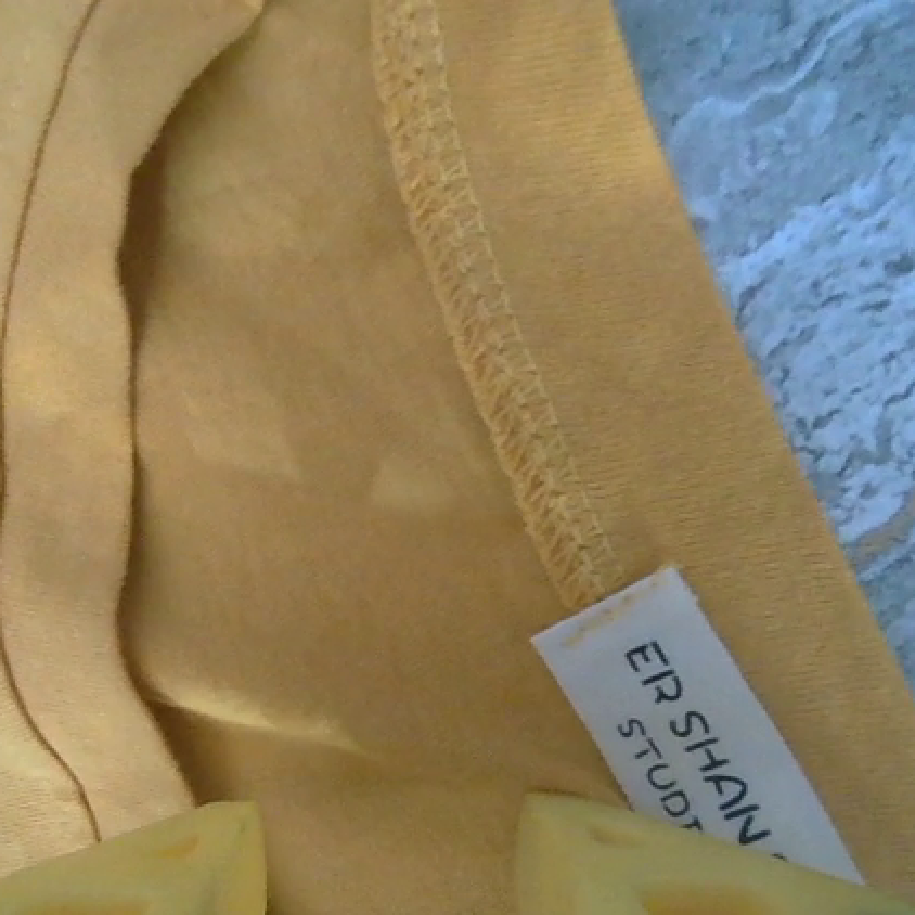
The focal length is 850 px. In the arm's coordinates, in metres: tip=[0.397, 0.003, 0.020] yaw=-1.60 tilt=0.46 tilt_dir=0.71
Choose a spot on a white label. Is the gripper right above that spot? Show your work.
White label: pixel (699, 723)
Spot straight below the gripper: (399, 832)
Offset right in the image: about 0.032 m
Offset up in the image: about 0.015 m
Image right, in the arm's axes = (cos(yaw), sin(yaw)) = (cos(-1.60), sin(-1.60)) = (-0.029, -1.000)
Image up, in the arm's axes = (-sin(yaw), cos(yaw)) = (1.000, -0.029)
Move = offset right * image right + offset up * image up = 0.032 * (-0.029, -1.000) + 0.015 * (1.000, -0.029) = (0.014, -0.032) m
Target = tip + move = (0.397, 0.003) + (0.014, -0.032) = (0.411, -0.029) m
Distance to move = sqrt(0.014^2 + (-0.032)^2) = 0.035 m
Lined up (within 0.02 m)? 0.035 >= 0.02, so no
